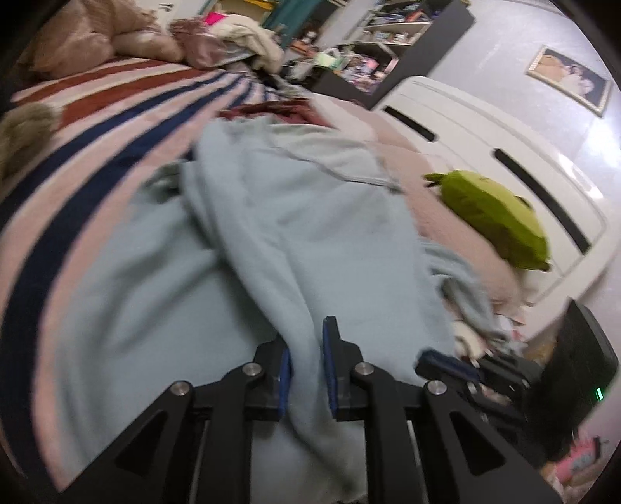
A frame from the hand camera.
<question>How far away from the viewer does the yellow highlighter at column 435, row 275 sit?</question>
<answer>not found</answer>
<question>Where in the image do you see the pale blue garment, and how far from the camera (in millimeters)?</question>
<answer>column 295, row 217, 222 millimeters</answer>
